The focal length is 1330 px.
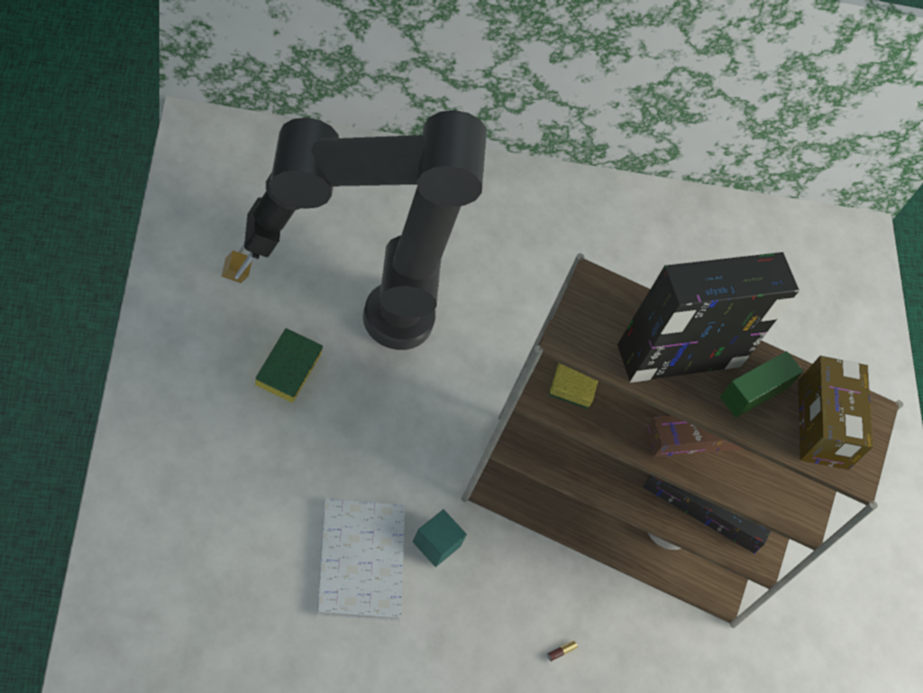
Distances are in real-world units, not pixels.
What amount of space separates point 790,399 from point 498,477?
587mm

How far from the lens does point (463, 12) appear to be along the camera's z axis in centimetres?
227.8

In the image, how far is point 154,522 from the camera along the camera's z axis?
6.839 feet

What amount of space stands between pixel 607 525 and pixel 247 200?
87.4 centimetres

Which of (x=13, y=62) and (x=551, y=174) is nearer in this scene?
(x=551, y=174)

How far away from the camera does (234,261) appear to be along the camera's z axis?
222.7 cm

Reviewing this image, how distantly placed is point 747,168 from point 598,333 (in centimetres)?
94.2

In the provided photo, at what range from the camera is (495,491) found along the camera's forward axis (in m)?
2.22

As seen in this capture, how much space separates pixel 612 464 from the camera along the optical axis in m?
2.10

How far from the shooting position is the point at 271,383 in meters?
2.22

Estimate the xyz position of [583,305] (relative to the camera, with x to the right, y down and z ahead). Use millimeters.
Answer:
(168, -57, 1828)

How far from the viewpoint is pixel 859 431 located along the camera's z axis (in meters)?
1.72

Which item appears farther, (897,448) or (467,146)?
(897,448)

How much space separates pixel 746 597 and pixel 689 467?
410 millimetres

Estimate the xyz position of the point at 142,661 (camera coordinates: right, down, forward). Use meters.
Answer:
(-0.475, 0.470, 1.975)

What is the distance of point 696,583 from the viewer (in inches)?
86.80

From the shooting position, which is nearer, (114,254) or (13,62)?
(114,254)
